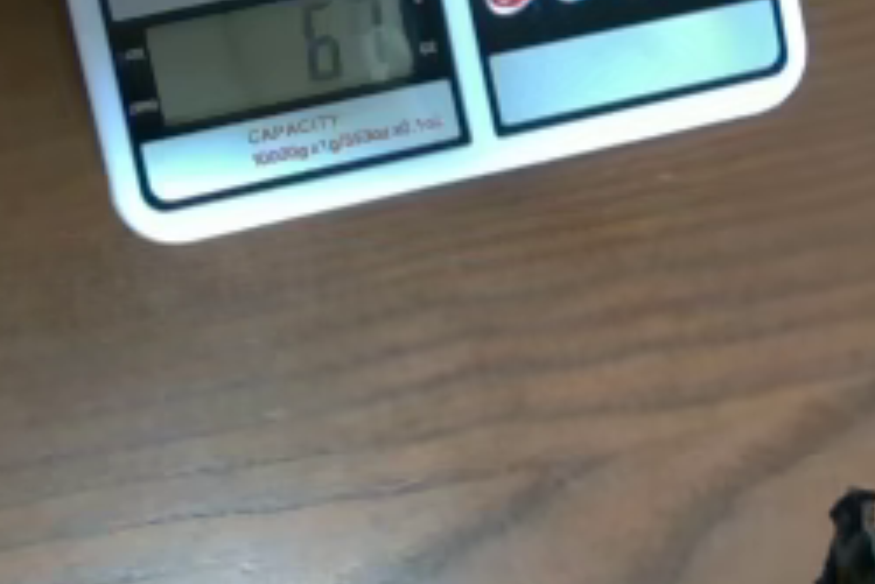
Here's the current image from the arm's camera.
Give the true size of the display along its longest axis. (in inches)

2.0 inches

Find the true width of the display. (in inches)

0.8 inches

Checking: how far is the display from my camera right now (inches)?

8.9 inches

